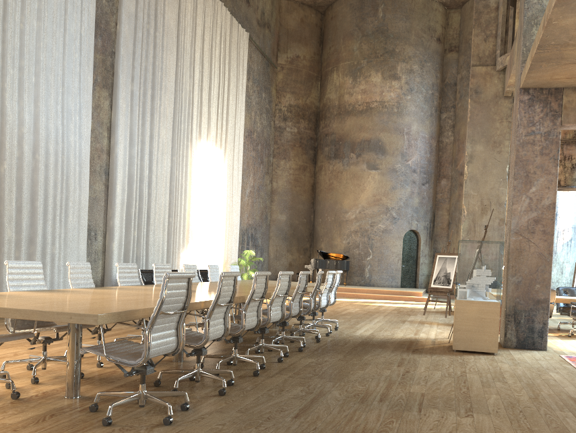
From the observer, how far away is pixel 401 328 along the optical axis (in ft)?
35.5

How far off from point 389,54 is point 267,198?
715 centimetres

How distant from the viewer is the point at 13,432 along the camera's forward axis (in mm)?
3564

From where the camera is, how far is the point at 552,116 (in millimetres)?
8765

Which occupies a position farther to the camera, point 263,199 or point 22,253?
point 263,199

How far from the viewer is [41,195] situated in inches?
415

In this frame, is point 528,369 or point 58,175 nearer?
point 528,369

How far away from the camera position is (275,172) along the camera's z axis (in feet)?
79.6

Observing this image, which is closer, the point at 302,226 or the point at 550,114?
the point at 550,114

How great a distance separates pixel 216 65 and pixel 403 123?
8.25m

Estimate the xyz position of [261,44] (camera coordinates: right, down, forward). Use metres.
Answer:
(-0.95, -6.24, 22.59)

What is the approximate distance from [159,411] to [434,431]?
1.97 m

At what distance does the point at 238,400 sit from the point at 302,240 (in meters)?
20.1

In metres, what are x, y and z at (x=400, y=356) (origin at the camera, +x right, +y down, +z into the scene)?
(1.43, 1.77, 7.33)

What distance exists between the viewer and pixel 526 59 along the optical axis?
8936mm

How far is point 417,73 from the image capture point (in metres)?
23.4

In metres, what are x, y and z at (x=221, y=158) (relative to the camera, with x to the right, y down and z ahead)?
(-2.01, -1.75, 18.48)

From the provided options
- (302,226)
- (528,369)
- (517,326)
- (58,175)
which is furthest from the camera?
(302,226)

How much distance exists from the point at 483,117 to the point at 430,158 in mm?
7879

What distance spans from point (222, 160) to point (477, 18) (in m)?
8.23

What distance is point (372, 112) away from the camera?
23134 millimetres

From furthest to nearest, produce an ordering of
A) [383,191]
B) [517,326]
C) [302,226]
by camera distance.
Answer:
1. [302,226]
2. [383,191]
3. [517,326]

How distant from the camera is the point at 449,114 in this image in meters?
24.3
